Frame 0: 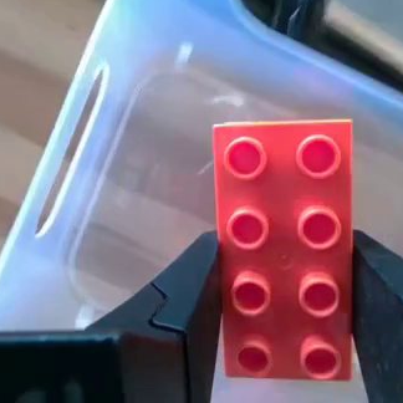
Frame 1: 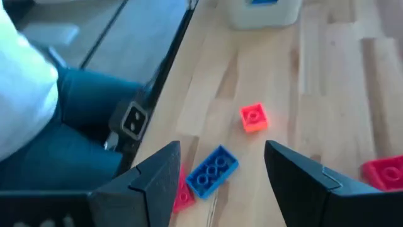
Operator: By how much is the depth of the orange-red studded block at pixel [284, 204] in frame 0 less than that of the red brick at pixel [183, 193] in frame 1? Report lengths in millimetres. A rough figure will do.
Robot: 157 millimetres
